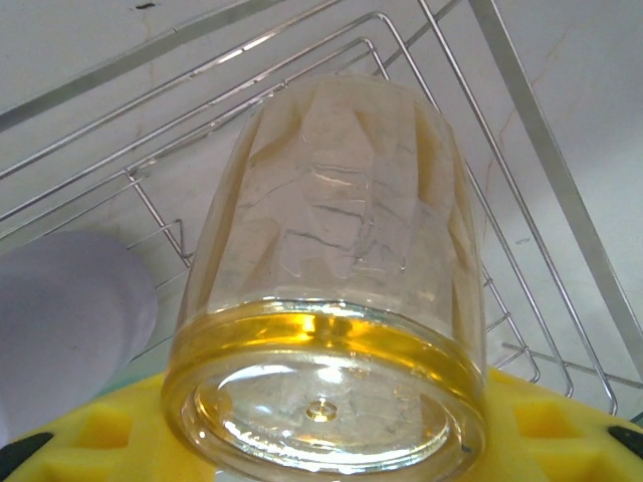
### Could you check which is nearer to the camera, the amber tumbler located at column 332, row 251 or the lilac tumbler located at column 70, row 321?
The amber tumbler

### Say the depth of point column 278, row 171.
Around 8.2cm

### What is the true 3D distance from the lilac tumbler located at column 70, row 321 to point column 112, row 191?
Around 11.7cm

